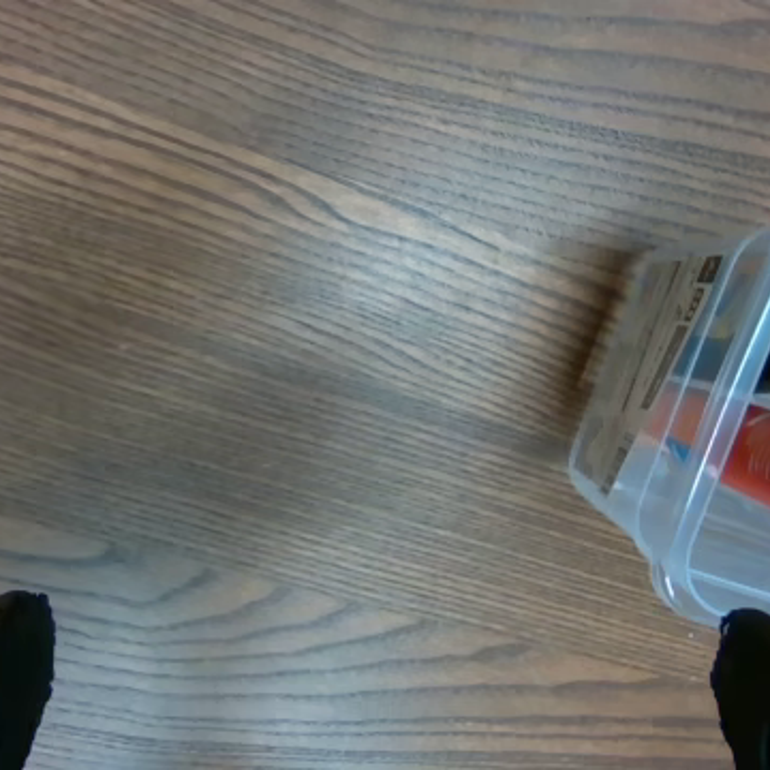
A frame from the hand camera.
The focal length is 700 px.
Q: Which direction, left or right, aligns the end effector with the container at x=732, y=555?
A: right
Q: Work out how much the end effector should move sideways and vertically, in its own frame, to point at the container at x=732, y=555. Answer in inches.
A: right by 6.4 inches, then down by 5.3 inches
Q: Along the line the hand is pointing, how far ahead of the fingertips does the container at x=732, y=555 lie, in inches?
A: about 7.1 inches
